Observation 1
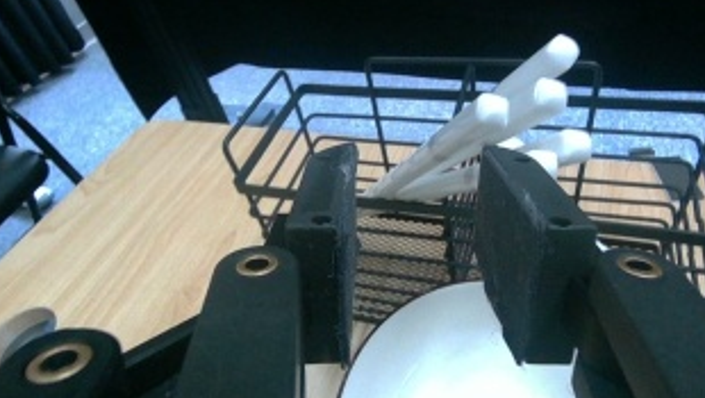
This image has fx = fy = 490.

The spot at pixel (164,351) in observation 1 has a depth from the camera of 7cm.
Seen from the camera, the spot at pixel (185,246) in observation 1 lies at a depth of 39cm.
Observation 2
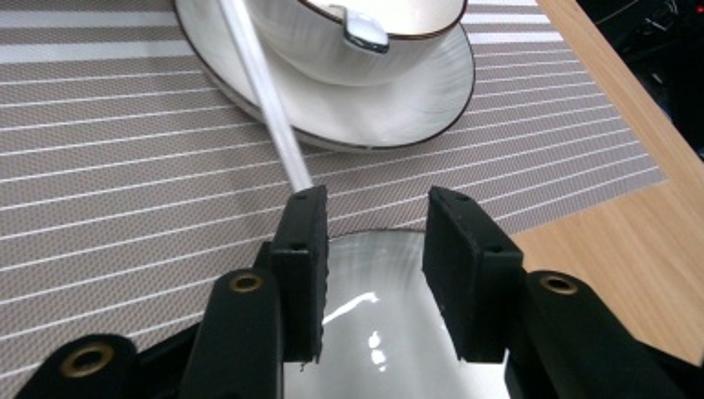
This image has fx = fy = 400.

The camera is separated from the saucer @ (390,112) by 24cm.
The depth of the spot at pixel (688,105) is 143cm.
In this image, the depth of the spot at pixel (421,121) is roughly 24cm.
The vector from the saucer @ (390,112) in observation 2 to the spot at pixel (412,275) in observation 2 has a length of 11cm.
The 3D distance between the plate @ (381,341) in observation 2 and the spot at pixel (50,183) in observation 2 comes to 16cm.
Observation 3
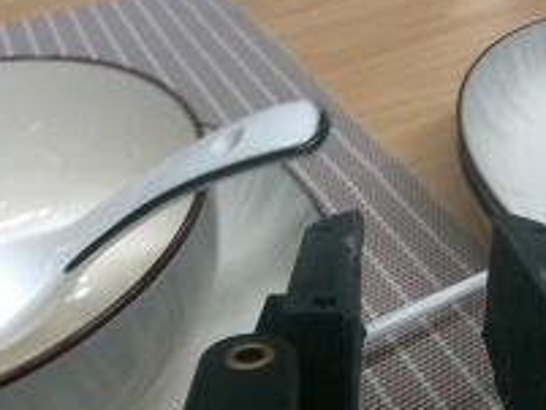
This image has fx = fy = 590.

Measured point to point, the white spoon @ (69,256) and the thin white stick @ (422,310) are 9cm apart.
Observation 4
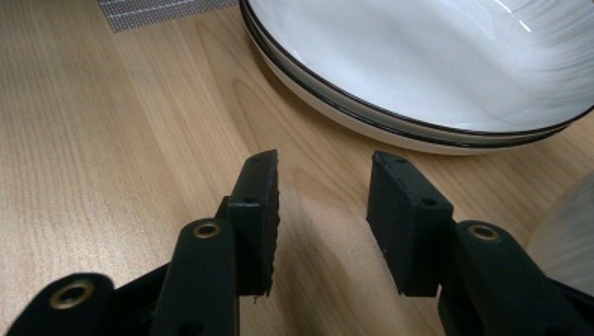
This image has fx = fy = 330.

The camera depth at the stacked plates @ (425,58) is 18cm.
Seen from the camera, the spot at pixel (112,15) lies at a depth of 18cm.
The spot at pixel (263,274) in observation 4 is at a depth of 8cm.
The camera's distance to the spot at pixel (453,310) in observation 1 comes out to 20cm.
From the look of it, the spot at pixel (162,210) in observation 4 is 13cm from the camera.
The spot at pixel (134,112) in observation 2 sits 19cm from the camera.
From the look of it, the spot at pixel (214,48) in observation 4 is 17cm from the camera.
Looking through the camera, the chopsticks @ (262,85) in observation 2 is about 18cm away.
